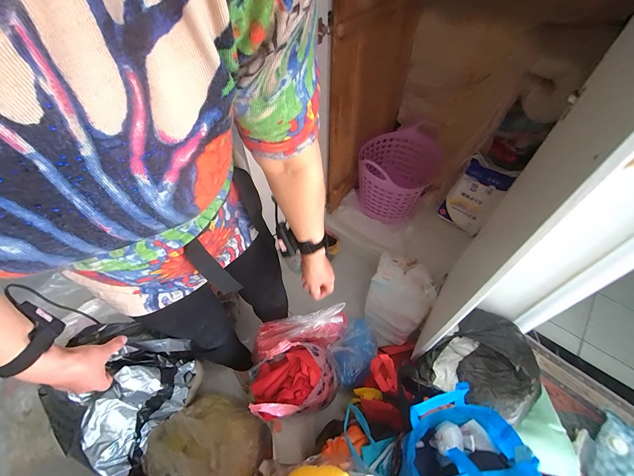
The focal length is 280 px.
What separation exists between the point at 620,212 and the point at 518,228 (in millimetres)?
630

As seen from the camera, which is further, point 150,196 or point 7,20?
point 150,196

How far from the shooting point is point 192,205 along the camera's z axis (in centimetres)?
26.5

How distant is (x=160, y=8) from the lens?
0.153 m

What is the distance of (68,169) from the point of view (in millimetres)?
184

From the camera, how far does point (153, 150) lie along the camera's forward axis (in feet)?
0.670

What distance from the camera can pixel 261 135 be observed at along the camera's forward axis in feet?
0.961

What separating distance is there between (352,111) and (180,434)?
1.288 metres

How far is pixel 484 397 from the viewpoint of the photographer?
2.867ft

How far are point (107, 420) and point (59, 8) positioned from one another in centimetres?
71.1

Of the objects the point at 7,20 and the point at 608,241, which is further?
the point at 608,241

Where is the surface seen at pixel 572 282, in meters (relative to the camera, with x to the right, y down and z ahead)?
(0.775, 0.136, 0.847)

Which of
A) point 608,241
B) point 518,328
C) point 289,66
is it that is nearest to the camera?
point 289,66

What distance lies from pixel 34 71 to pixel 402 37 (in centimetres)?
153.2

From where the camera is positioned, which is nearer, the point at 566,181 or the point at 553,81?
the point at 566,181

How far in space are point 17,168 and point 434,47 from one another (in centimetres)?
160.5

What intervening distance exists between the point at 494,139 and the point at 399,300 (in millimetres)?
932

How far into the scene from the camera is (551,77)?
1200 millimetres

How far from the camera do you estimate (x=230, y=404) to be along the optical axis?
101.9 centimetres

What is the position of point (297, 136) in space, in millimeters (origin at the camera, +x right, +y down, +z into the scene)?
(-22, -112, 307)

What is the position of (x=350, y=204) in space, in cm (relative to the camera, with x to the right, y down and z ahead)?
(17.9, -18.1, 150.1)

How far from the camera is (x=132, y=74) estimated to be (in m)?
0.168

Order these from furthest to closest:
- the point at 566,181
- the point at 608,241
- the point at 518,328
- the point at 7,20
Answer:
1. the point at 518,328
2. the point at 566,181
3. the point at 608,241
4. the point at 7,20
